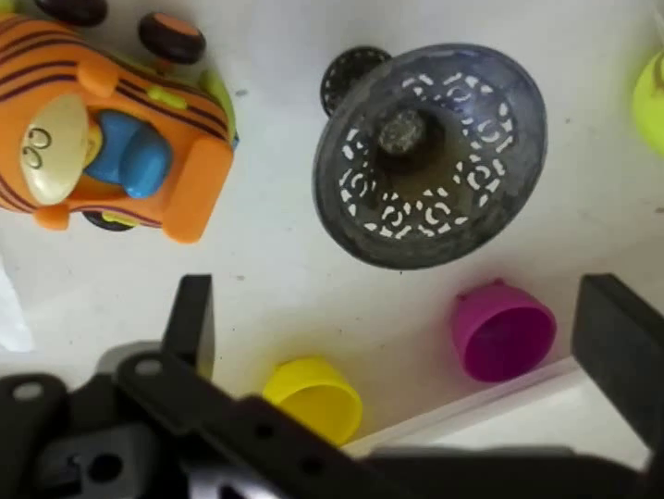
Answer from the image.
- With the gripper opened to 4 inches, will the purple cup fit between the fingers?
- yes
